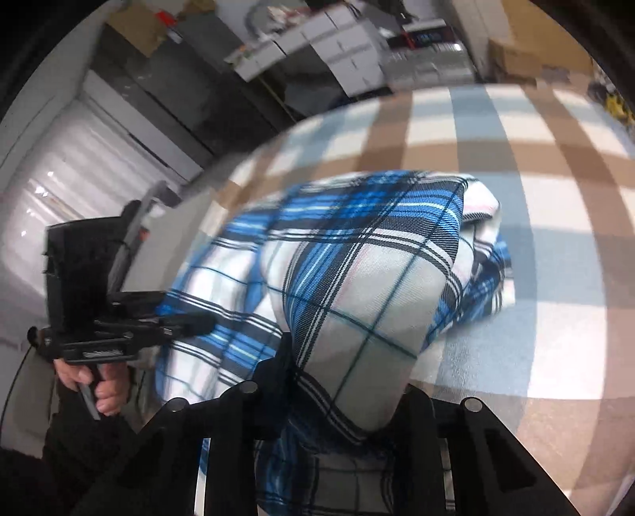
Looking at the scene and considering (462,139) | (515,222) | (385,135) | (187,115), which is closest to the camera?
(515,222)

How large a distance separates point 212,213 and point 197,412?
430mm

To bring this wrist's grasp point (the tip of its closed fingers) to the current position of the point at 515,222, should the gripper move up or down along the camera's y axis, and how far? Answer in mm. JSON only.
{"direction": "up", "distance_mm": 79}

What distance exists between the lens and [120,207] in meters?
1.948

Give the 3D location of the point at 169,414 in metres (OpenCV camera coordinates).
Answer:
(-0.054, 0.049, 0.061)

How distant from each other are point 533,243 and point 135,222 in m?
1.779

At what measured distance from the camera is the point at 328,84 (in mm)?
1281

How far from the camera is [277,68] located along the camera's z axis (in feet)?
3.927

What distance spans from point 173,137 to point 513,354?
2861mm

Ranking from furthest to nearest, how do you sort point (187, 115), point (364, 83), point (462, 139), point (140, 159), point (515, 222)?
point (140, 159) → point (187, 115) → point (364, 83) → point (462, 139) → point (515, 222)

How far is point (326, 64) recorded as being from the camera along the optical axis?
1085 mm

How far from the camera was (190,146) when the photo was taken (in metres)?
2.012

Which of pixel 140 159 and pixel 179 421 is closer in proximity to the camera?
pixel 179 421

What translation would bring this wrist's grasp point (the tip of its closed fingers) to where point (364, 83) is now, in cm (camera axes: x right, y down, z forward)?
(24.0, -118.0, 102.2)

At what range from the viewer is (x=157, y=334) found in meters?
0.156

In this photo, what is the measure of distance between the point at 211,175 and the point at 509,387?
2735 millimetres

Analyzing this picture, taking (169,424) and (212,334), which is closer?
(169,424)

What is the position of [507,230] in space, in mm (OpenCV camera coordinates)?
(157, -35, 165)

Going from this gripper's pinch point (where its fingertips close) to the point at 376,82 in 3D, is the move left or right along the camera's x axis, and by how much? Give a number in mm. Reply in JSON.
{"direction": "right", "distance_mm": 303}

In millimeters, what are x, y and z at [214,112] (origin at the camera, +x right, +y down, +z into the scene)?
(-930, -1333, 1579)

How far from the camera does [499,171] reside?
196 millimetres

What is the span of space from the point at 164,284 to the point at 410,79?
1301 millimetres

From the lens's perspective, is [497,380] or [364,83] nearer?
[497,380]

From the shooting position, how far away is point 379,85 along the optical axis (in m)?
1.132

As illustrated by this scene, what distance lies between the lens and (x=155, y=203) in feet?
4.259

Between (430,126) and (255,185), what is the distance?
1.099 feet

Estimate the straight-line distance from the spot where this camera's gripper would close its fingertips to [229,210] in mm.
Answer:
399
